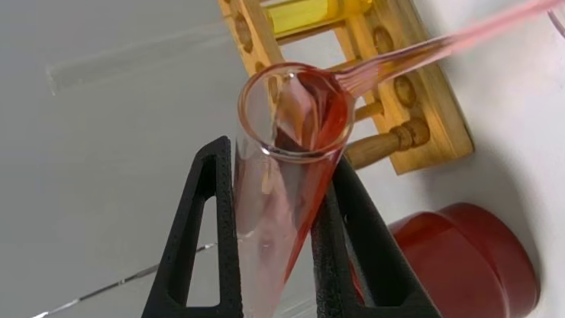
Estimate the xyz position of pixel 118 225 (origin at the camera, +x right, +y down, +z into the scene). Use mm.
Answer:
(-143, 58, 414)

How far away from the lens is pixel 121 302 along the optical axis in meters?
0.405

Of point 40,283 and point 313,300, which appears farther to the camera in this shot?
point 313,300

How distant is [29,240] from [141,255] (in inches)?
3.74

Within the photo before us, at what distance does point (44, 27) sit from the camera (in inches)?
16.62

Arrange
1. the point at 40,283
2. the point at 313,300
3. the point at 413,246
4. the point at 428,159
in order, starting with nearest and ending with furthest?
the point at 413,246 < the point at 428,159 < the point at 40,283 < the point at 313,300

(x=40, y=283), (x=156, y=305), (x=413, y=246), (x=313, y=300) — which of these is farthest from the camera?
(x=313, y=300)

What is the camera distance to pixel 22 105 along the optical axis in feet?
1.333

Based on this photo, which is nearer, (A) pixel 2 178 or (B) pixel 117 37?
(A) pixel 2 178

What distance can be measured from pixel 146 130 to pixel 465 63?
0.279 meters

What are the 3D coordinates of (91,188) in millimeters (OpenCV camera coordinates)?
(-166, 25, 412)

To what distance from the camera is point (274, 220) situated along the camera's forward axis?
4.43 inches

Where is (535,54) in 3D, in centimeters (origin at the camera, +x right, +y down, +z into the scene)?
(10.3, -4.3, 21.6)

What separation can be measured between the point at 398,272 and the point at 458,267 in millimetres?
176

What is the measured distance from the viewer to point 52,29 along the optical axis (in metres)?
0.424

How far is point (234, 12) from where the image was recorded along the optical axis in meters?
0.261

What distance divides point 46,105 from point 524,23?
36.3 cm

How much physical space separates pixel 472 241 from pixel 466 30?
103 millimetres

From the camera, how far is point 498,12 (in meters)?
0.224

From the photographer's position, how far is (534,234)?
252mm

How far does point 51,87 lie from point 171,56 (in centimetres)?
11.1

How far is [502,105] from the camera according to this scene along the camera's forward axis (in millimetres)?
241

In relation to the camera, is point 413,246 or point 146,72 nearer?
point 413,246
